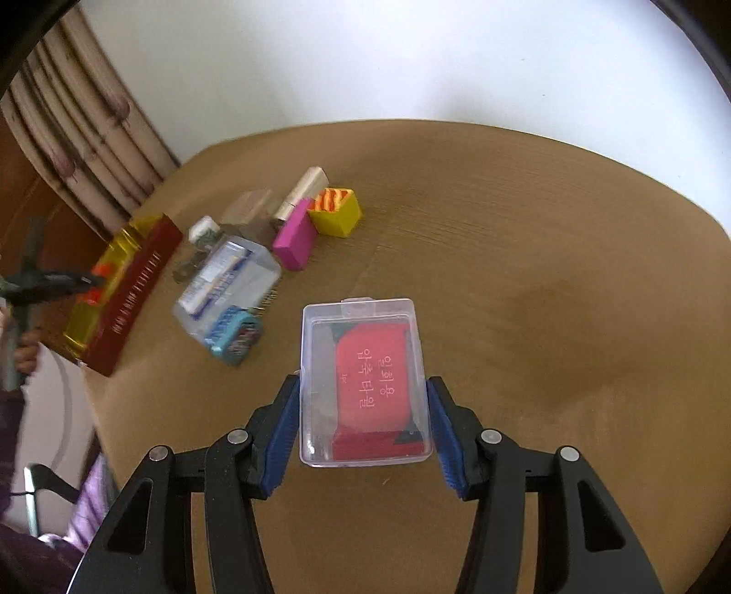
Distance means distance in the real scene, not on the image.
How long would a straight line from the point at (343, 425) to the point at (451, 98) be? About 38.2cm apart.
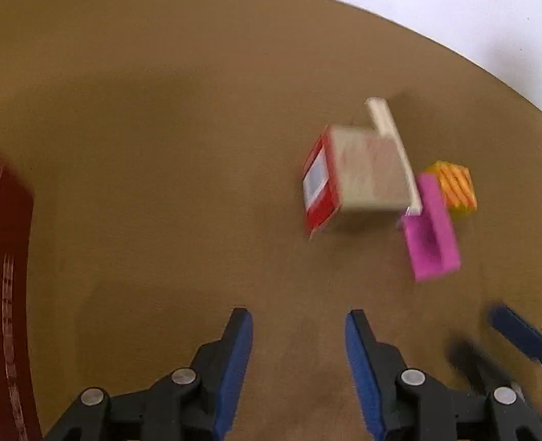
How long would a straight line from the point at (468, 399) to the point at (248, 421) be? About 12.4cm apart.
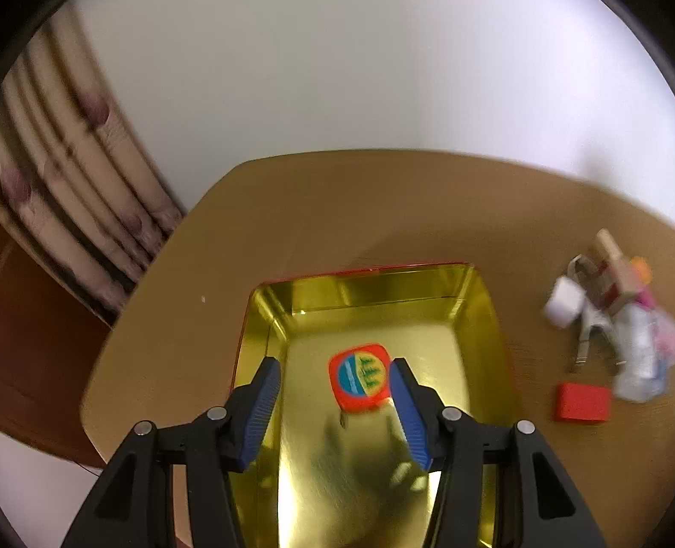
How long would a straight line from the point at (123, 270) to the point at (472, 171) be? About 85.9cm apart.
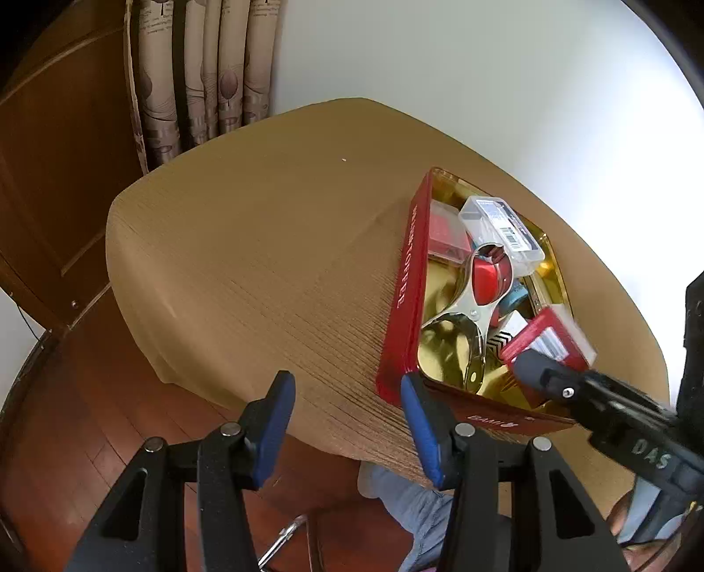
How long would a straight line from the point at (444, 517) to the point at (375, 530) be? About 54.0cm apart.
